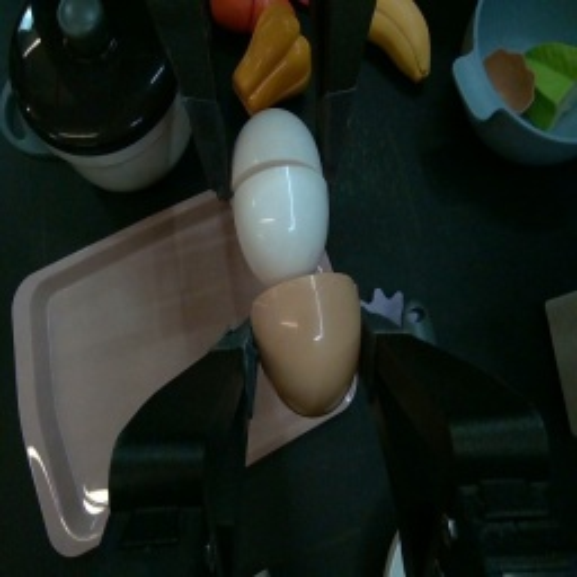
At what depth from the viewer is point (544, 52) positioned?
0.949 ft

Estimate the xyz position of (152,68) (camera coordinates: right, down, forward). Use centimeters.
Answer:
(-8.6, -10.2, 21.9)

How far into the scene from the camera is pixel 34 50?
0.220m

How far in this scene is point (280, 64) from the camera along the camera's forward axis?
0.936 ft

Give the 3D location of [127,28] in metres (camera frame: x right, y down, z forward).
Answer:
(-0.104, -0.123, 0.223)

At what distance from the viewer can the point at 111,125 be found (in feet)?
0.700

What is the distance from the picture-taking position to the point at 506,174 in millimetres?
306

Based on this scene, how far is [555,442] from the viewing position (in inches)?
9.96

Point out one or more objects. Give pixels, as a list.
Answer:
- blue bowl [526,143]

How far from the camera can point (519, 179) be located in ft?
0.996

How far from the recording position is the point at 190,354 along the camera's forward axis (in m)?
0.264
